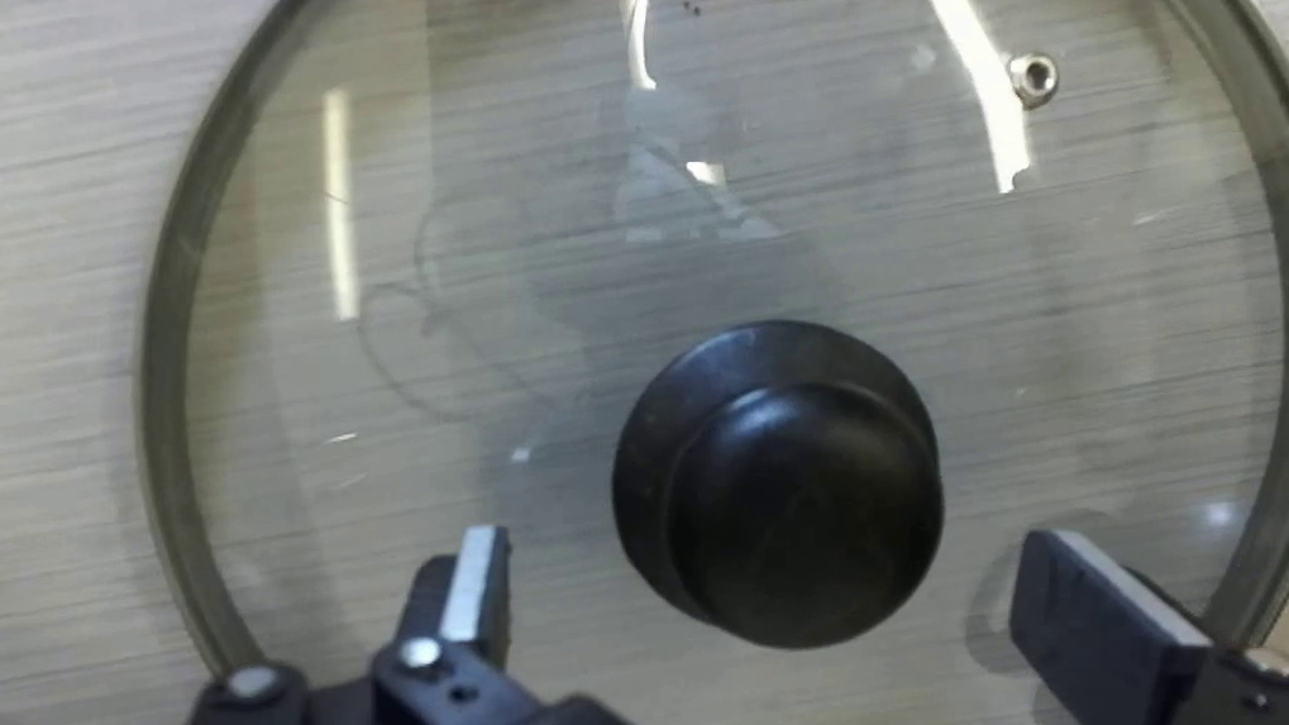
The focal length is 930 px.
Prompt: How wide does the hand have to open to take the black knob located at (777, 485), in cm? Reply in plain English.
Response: The width across the black knob located at (777, 485) works out to 5.6 cm.

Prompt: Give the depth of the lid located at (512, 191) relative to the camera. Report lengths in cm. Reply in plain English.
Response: The lid located at (512, 191) sits 19.0 cm from the camera.

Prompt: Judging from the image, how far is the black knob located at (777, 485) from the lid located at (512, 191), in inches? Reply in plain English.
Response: The lid located at (512, 191) lies at a distance from the black knob located at (777, 485) of about 3.4 in.

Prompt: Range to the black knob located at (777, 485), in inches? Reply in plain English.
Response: In this image, the depth of the black knob located at (777, 485) is roughly 5.8 in.

